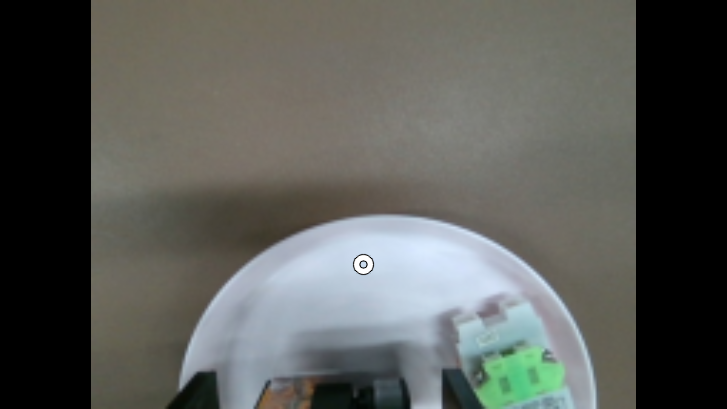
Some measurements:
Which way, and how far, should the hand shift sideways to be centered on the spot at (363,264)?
right 1.5 centimeters
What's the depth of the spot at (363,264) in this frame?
approx. 17.0 centimeters
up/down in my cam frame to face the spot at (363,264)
up
